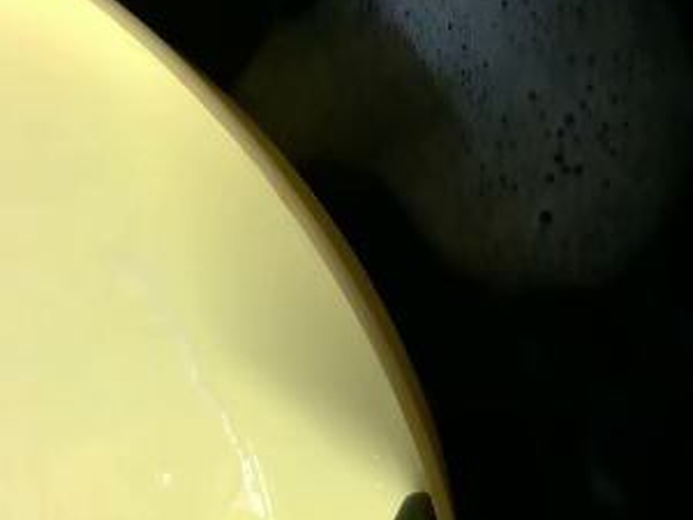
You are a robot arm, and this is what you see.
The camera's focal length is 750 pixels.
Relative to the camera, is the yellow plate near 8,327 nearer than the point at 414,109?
No.
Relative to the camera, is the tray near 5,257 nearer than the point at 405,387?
No.
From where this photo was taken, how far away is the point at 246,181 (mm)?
About 96mm.
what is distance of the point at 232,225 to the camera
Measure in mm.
About 98mm.
